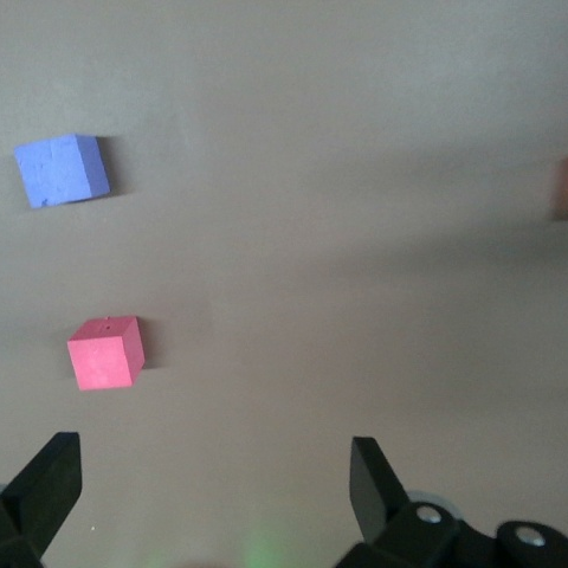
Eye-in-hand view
hey, quick one: which side does the blue-purple cube @ (x=60, y=169) need to scoot toward to be centred horizontally in the picture?
=> right
If the camera stays put, does the pinkish-red cube @ (x=107, y=352) need to go right or left to end up horizontally centred?
=> right
Which direction on screen, down or up, brings the pinkish-red cube @ (x=107, y=352) to the blue-purple cube @ (x=60, y=169)?
=> up
Is the pinkish-red cube @ (x=107, y=352) wider than 200 millimeters in width? Answer yes or no.
=> no
